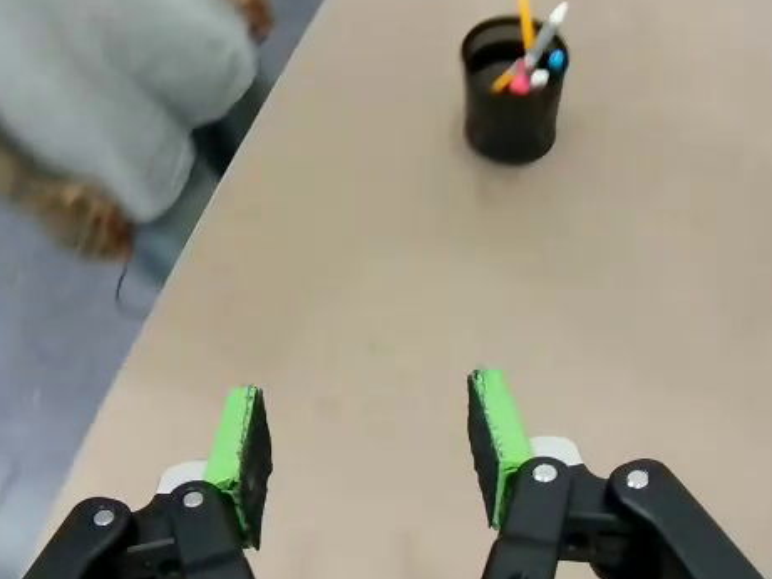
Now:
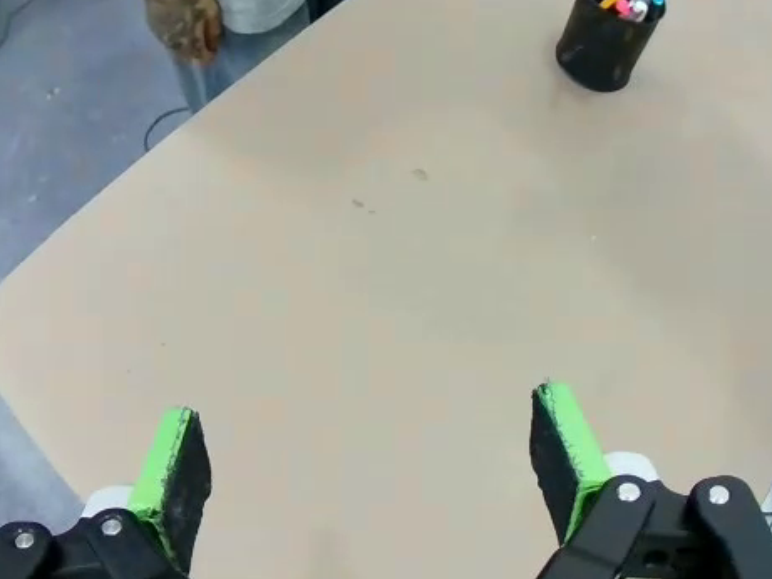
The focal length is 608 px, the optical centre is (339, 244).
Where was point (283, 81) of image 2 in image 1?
[198, 290]
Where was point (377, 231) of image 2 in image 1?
[348, 426]
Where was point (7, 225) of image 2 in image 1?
[24, 427]
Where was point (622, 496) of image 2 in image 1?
on the gripper
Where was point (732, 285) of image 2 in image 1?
[736, 316]
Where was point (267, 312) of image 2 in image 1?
[271, 546]
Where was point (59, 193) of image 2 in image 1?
[59, 380]
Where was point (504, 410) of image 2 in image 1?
hidden
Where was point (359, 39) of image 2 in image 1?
[256, 209]
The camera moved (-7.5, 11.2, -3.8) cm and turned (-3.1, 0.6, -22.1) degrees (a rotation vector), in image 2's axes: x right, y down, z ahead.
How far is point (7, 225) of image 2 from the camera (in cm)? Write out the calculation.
Match in image 1: (24, 427)
Lens distortion: too large to triangulate
Depth ≈ 149.2 cm
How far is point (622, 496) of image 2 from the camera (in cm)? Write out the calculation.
Match in image 1: it moves with the camera, so can't triangulate
Depth ≈ 8.9 cm
